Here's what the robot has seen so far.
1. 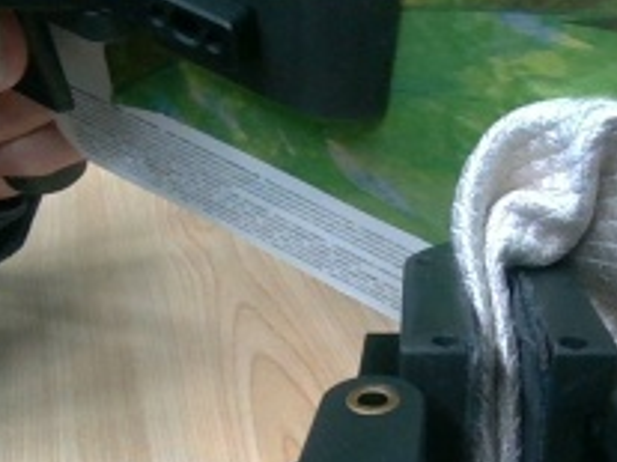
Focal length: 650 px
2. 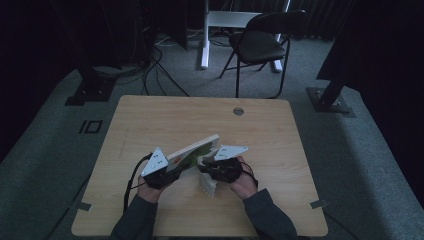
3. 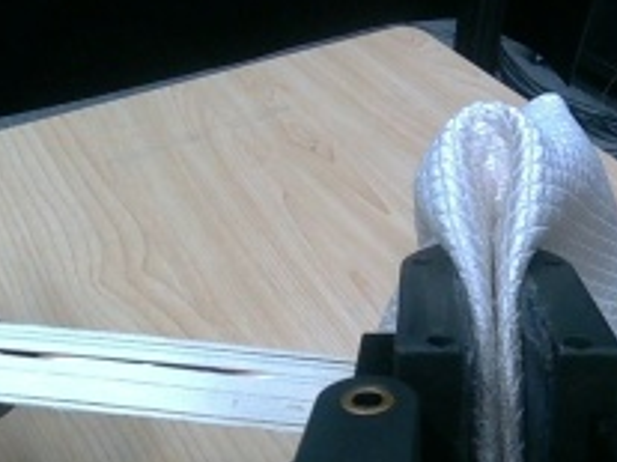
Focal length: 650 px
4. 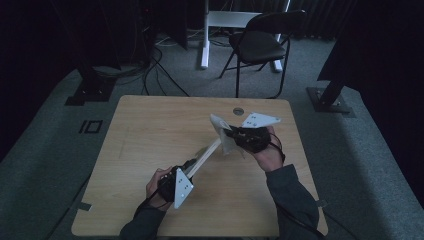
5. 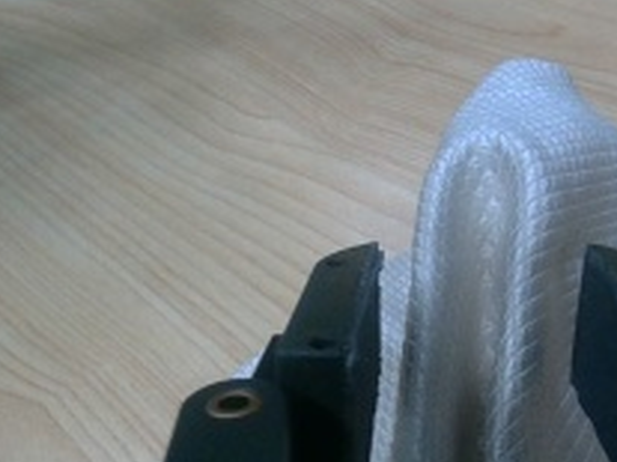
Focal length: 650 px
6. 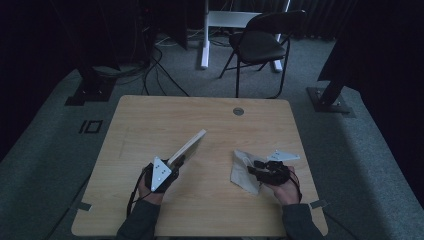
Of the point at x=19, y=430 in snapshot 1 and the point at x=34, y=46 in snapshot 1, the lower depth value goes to the point at x=34, y=46 in snapshot 1.
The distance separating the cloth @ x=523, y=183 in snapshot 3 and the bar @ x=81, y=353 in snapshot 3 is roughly 85 mm.
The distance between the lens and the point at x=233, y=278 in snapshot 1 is 289 mm.
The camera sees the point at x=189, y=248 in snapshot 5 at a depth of 221 mm.
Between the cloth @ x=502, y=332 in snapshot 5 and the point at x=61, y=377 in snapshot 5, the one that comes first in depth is the cloth @ x=502, y=332 in snapshot 5.
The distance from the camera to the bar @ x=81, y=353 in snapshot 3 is 126 mm.
